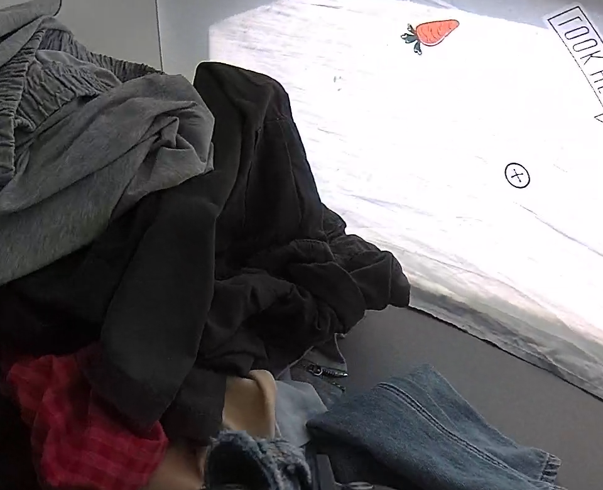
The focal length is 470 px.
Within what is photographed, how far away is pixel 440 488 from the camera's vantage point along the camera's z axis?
0.28 meters

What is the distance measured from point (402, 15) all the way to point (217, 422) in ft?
1.50

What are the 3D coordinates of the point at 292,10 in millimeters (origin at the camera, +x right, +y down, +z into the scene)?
(-10, -304, 552)

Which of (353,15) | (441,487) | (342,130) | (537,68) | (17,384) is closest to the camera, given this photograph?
(17,384)

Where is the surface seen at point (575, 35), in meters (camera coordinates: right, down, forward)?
(0.261, -0.223, 0.375)

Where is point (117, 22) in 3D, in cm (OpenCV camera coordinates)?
(-20.1, -26.5, 46.9)

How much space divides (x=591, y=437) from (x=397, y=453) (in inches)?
9.78

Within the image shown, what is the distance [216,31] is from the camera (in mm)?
571

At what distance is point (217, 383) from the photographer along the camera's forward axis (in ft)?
1.04

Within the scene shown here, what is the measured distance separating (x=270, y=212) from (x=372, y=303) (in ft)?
0.41

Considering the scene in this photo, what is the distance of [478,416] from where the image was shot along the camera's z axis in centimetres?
38.3

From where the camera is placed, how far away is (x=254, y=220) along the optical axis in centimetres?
42.6

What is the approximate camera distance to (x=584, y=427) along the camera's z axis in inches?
15.67

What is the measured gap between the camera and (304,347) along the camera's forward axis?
1.361 feet

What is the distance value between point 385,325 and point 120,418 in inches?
13.72

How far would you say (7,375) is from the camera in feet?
0.82

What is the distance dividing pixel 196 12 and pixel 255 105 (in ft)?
0.80

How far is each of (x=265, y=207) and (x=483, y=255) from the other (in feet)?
0.89

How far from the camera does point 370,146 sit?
1.871 feet

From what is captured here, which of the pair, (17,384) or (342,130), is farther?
(342,130)

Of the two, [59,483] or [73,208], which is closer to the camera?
[59,483]

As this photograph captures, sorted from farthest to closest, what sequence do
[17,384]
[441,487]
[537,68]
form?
[537,68], [441,487], [17,384]

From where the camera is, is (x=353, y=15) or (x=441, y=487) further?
(x=353, y=15)
